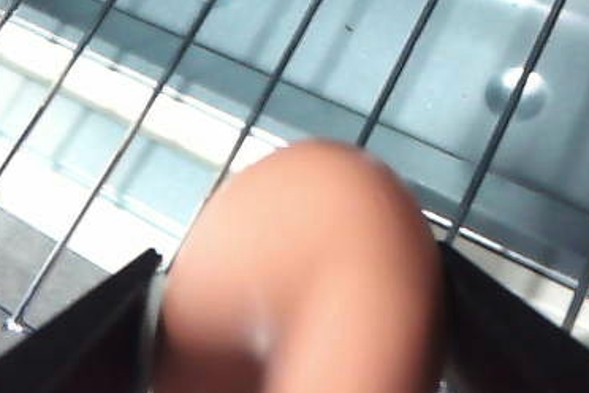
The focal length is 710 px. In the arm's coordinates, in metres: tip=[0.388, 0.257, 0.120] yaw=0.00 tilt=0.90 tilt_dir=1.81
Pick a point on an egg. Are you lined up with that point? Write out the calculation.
Egg: pixel (298, 328)
Where the gripper would land if lowered vertically: (300, 267)
Offset right in the image ≈ 0.005 m
Offset up in the image ≈ -0.014 m
Image right, in the arm's axes = (cos(yaw), sin(yaw)) = (cos(0.00), sin(0.00)) = (1.000, 0.000)
Image up, in the arm's axes = (-sin(yaw), cos(yaw)) = (0.000, 1.000)
Move = offset right * image right + offset up * image up = 0.005 * (1.000, 0.000) + (-0.014) * (0.000, 1.000) = (0.005, -0.014) m
New position = tip + move = (0.388, 0.257) + (0.005, -0.014) = (0.393, 0.243) m
Distance to move = sqrt(0.005^2 + (-0.014)^2) = 0.015 m
Lined up (within 0.02 m)? 0.015 < 0.02, so yes
